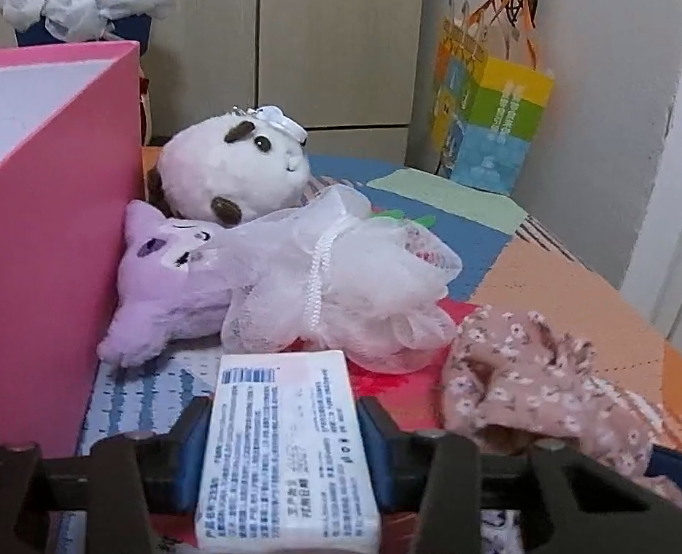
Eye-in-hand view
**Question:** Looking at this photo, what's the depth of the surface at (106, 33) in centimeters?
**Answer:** Roughly 61.7 cm.

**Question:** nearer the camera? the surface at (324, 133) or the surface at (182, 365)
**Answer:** The surface at (182, 365).

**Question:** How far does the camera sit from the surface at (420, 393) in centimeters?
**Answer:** Roughly 18.2 cm.

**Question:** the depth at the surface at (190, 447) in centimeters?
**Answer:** Roughly 11.4 cm.

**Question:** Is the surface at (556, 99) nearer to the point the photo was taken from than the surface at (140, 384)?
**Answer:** Nope.

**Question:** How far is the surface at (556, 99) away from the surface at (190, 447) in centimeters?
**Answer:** Roughly 76.6 cm.

